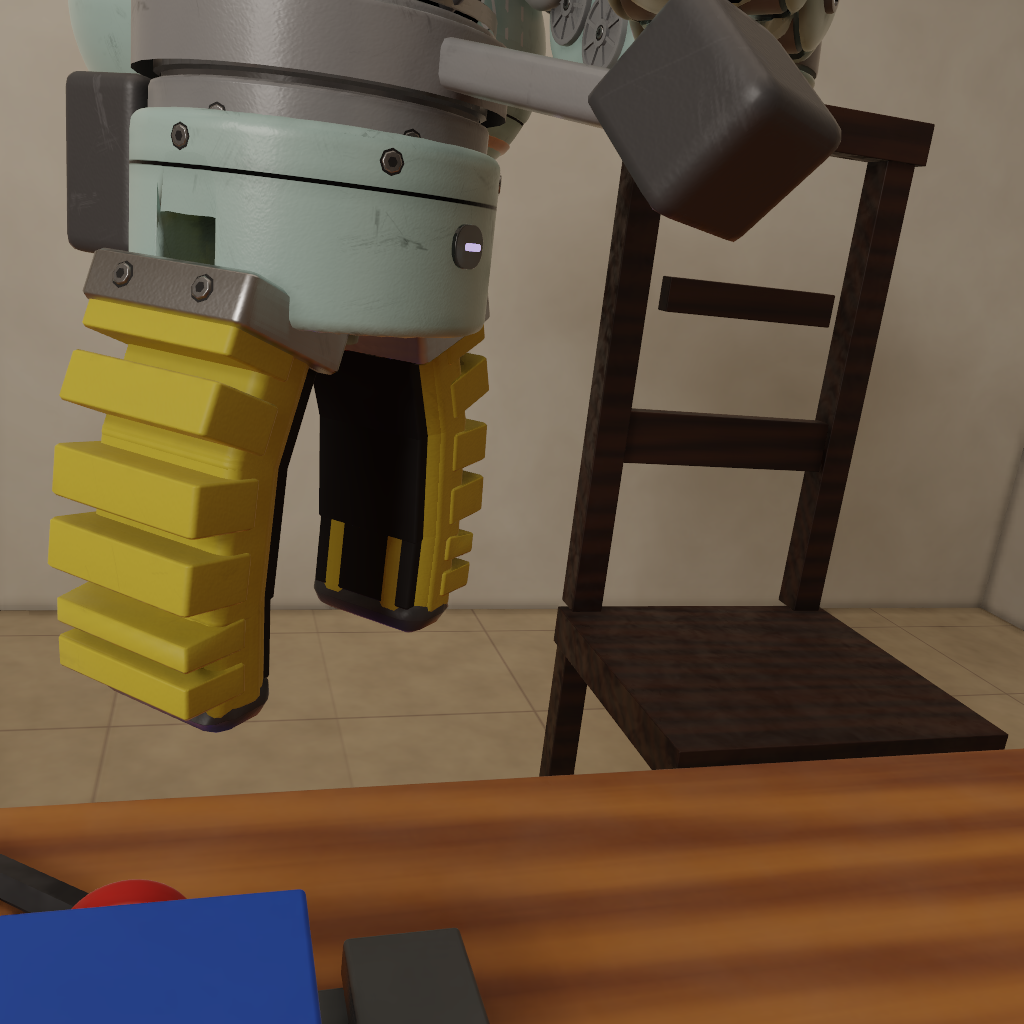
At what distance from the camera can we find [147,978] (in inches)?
9.64

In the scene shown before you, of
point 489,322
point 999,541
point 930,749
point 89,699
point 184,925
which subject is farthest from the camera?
point 999,541

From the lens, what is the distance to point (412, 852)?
0.41 meters

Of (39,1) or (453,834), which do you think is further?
(39,1)

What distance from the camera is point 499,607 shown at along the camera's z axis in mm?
2758

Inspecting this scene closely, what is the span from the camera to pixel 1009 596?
3156 mm

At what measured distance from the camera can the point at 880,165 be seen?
4.703 ft

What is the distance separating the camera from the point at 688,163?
0.417 ft

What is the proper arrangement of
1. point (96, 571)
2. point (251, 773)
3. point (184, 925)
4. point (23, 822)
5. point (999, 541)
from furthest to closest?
point (999, 541) > point (251, 773) > point (23, 822) > point (184, 925) > point (96, 571)

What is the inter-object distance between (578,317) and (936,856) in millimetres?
2219

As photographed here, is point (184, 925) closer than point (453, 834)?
Yes

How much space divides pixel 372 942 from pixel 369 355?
0.683 ft

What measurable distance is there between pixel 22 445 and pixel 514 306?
125.3 cm

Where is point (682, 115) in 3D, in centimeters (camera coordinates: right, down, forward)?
(2.3, -5.3, 12.7)

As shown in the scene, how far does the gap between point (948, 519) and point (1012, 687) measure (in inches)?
26.27

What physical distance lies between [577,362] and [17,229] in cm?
138.3

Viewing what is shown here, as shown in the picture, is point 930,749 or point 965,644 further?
point 965,644

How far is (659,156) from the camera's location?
13.0 cm

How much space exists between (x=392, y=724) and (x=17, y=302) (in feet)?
4.21

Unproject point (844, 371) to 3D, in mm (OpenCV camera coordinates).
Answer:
(523, -221, 1504)

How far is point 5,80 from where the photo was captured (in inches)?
80.77

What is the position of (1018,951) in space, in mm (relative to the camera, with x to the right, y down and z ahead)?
(210, 182, 396)

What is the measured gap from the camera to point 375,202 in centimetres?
16.0
